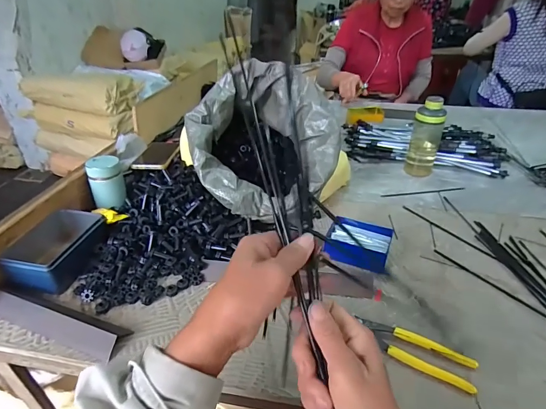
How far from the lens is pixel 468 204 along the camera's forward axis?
80.2cm

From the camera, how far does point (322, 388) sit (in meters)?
0.258

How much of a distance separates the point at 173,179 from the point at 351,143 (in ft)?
1.784

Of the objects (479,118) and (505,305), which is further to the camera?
(479,118)

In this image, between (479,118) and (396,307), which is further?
(479,118)

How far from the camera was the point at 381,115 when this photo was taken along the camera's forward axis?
3.875ft

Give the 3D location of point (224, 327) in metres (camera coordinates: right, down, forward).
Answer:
(-0.033, 0.084, 0.233)

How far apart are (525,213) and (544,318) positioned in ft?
1.087

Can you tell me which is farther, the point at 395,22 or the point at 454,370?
the point at 395,22

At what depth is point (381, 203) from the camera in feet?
2.630

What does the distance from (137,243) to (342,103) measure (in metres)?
1.110

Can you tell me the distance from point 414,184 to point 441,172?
0.416 ft

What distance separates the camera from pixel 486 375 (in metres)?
0.439

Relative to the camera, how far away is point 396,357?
45.3cm

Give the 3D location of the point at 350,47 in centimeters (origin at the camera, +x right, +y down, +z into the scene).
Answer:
(36.4, -74.2, 161.0)

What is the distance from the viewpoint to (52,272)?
532 mm

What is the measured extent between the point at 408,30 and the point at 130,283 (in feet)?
5.469

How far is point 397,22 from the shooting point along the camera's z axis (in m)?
1.617

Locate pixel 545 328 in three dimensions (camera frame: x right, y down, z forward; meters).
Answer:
(0.400, 0.182, 0.501)

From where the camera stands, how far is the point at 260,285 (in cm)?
24.2

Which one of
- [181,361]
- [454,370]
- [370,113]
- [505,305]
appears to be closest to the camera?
[181,361]

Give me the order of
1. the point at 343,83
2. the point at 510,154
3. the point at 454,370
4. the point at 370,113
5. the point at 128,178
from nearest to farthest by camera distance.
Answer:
the point at 454,370, the point at 128,178, the point at 510,154, the point at 370,113, the point at 343,83

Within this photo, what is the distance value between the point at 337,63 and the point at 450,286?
1381 mm
